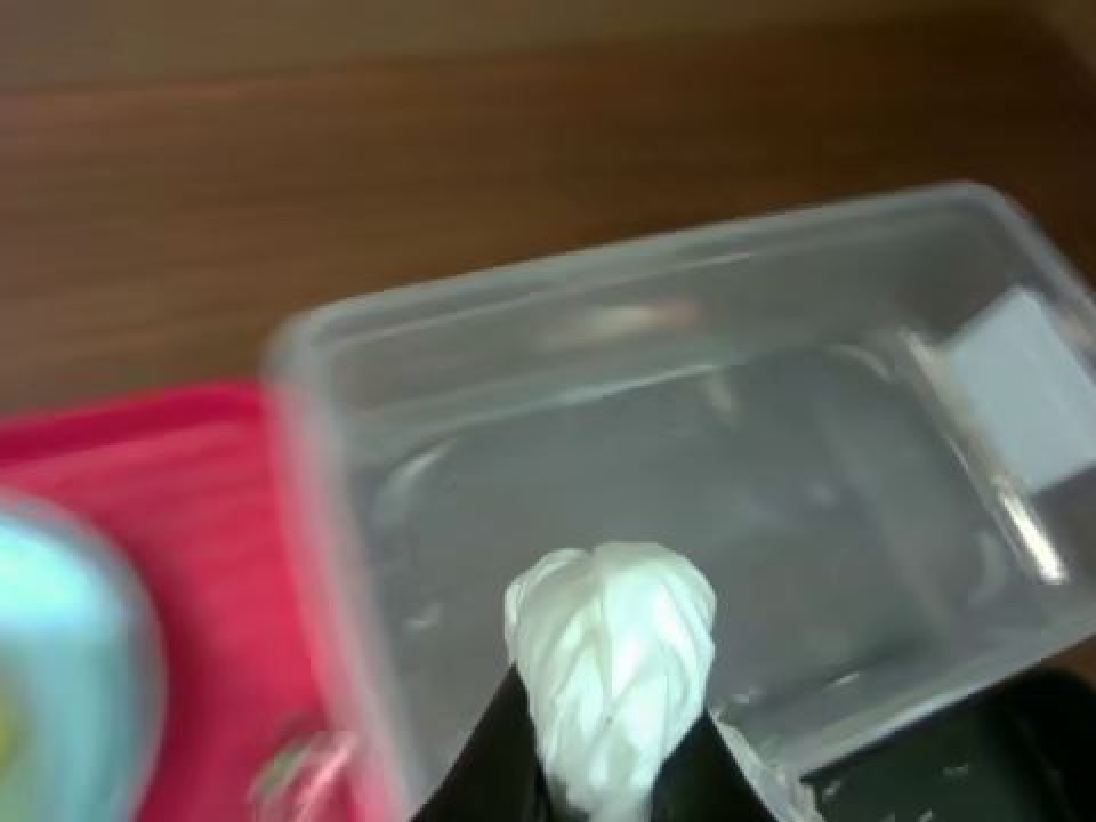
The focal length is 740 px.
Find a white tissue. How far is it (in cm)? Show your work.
Location: (610, 608)
Edge pixels: (524, 682), (704, 682)
Span in the image = 704 - 524 = 180 px
Actual span ≈ 1.9 cm
Distance = focal length · actual span / span in the image = 740 · 1.9 / 180 = 7.8 cm
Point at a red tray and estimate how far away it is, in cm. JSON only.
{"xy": [149, 464], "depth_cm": 30.9}
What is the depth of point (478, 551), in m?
0.318
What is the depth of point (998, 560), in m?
0.359
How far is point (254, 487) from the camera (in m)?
0.312
